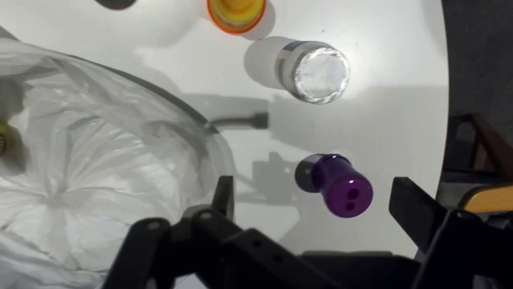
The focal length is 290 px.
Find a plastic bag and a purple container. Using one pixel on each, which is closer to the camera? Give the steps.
Plastic bag: pixel (109, 165), depth ≈ 30.0 cm
Purple container: pixel (344, 187), depth ≈ 25.9 cm
Comparison: 25.9 < 30.0
Closer: purple container
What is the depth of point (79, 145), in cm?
28.8
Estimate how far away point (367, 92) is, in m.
0.299
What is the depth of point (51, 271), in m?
0.319
